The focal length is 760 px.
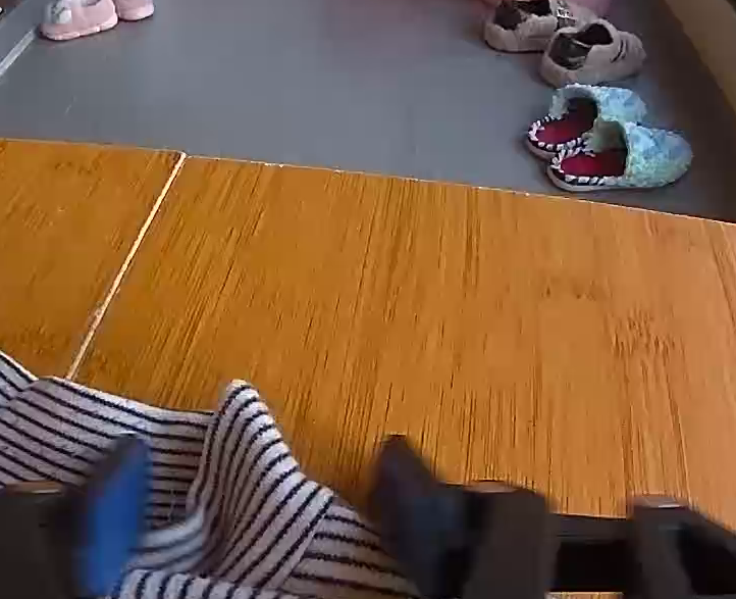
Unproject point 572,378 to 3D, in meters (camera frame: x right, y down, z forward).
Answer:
(0.054, 0.021, 0.195)

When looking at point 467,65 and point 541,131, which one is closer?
point 541,131

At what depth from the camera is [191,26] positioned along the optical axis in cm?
144.4

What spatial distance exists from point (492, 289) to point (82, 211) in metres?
0.131

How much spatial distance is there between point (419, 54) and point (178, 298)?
4.147ft

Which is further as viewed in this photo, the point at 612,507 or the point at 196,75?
the point at 196,75

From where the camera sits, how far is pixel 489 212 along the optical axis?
240mm

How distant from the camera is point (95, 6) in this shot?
4.610ft

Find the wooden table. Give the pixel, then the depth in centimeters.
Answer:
[556,317], 21.0 centimeters

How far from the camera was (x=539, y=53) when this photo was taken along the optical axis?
54.94 inches

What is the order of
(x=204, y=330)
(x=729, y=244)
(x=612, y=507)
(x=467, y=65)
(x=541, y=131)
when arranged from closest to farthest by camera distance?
1. (x=612, y=507)
2. (x=204, y=330)
3. (x=729, y=244)
4. (x=541, y=131)
5. (x=467, y=65)

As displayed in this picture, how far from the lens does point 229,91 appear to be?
1.267 m

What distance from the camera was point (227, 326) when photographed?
0.202m

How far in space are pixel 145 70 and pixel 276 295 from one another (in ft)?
4.051

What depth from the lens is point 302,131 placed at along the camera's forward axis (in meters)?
1.189

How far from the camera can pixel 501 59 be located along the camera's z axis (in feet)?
4.515

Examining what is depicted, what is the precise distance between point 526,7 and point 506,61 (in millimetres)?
138

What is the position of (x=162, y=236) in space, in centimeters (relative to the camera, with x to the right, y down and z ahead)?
(-6.2, -1.9, 22.6)
